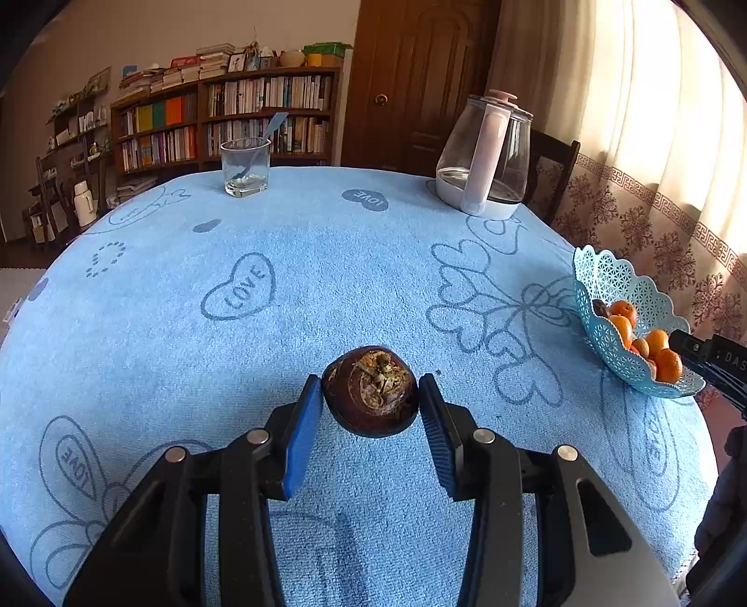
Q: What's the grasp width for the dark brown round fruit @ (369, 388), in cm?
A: Maybe 3.7 cm.
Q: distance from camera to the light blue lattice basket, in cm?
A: Maybe 27.3 cm.
